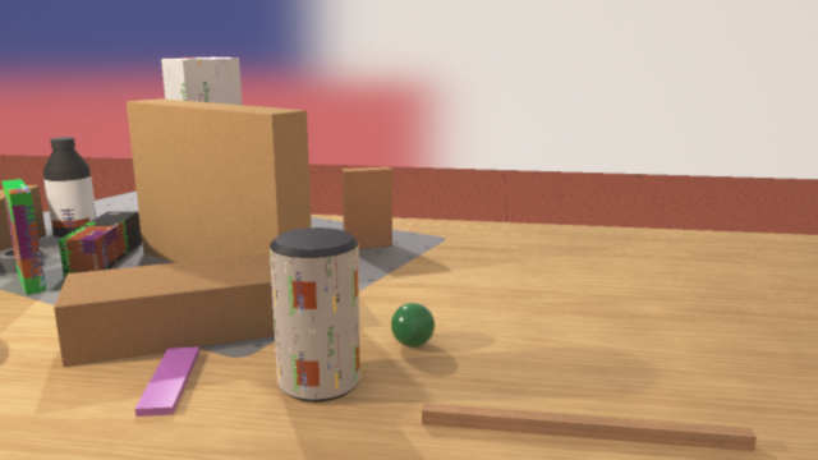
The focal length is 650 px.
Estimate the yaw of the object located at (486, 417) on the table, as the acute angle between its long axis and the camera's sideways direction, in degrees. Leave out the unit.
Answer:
8
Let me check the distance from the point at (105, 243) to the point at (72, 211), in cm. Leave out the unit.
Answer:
17
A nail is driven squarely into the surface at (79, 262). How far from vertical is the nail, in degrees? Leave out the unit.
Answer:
90
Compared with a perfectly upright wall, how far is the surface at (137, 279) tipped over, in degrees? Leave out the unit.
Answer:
90
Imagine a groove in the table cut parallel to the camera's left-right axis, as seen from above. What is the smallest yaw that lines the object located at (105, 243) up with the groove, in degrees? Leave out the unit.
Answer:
89
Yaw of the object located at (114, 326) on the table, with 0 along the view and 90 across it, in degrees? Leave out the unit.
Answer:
70
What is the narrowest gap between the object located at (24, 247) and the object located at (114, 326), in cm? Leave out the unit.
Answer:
12
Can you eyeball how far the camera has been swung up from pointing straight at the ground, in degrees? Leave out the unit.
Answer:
74
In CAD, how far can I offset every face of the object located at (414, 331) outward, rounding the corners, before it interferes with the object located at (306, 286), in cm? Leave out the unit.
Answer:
5
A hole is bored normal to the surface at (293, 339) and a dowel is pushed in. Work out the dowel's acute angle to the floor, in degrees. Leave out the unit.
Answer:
0
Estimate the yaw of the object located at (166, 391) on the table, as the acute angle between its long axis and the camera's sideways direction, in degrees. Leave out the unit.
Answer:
84
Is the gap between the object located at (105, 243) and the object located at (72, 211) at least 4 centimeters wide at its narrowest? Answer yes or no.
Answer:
yes
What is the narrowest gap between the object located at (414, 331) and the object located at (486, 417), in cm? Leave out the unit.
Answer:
10
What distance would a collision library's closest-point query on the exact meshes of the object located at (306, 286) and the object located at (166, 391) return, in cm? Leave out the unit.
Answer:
7
